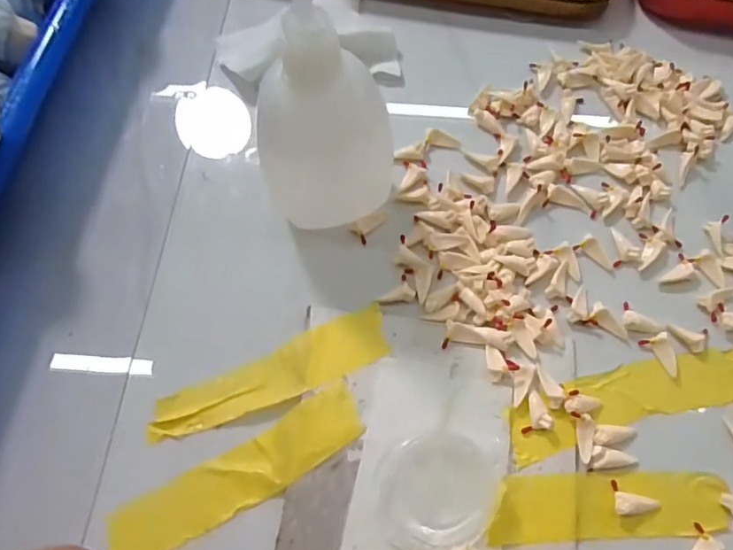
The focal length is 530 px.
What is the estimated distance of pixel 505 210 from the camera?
0.21m

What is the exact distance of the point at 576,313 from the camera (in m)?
0.19

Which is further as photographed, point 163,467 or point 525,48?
point 525,48

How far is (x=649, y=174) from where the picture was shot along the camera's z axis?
0.689 ft

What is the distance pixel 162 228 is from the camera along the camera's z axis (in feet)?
0.73

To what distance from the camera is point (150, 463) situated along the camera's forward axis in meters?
0.18

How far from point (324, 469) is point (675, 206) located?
171 millimetres

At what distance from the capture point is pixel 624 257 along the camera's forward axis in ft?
0.65

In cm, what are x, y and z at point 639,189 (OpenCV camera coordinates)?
(11.2, -3.5, 21.0)

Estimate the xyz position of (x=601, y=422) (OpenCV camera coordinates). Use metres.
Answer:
(0.081, 0.051, 0.175)

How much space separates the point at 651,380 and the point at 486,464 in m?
0.07

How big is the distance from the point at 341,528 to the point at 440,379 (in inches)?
2.23

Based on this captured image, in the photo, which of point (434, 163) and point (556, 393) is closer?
point (556, 393)

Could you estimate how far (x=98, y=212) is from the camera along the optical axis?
0.719 ft

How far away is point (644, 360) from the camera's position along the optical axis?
7.19 inches

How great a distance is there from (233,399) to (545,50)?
0.20 m

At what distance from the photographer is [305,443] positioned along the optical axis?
0.17 m

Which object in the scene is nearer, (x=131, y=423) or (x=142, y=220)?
(x=131, y=423)

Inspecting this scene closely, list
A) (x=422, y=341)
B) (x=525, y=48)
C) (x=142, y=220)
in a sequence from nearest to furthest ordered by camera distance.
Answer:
(x=422, y=341)
(x=142, y=220)
(x=525, y=48)

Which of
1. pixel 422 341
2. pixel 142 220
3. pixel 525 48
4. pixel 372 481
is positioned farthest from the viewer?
pixel 525 48

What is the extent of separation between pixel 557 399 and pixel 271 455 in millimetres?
96

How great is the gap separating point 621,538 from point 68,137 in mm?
254

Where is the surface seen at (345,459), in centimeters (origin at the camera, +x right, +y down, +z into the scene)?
(-0.6, 6.0, 17.2)
